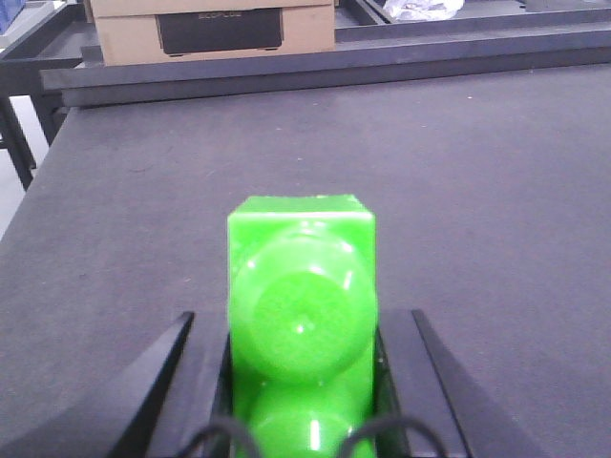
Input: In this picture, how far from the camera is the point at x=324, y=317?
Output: 9.1 centimeters
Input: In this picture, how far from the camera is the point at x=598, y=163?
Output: 75.6 centimeters
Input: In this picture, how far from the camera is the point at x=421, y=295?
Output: 53.8 centimeters
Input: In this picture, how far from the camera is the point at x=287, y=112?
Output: 93.8 centimeters
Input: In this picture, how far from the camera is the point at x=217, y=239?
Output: 63.0 centimeters
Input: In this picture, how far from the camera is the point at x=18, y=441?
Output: 6.9 centimeters
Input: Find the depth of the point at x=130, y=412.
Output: 7.7 centimeters
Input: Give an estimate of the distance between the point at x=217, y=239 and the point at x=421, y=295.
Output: 27.0 centimeters
